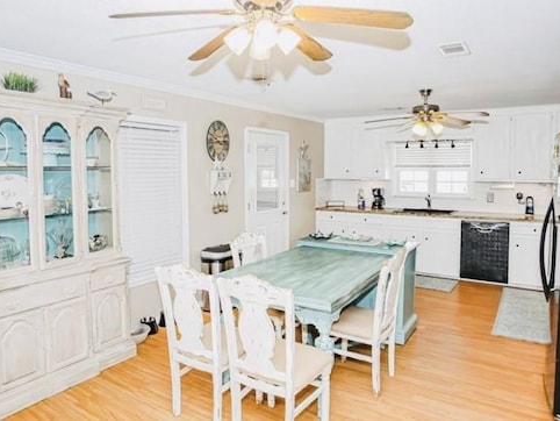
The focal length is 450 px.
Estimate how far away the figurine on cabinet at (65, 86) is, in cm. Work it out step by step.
Opposite edges: (62, 73), (64, 98)
Real size ≈ 17.9 cm
Size in pixels = √((64 - 62)² + (98 - 73)²) = 25 px
Distance = focal length × real size / size in pixels = 450 × 17.9 / 25 = 322.2 cm
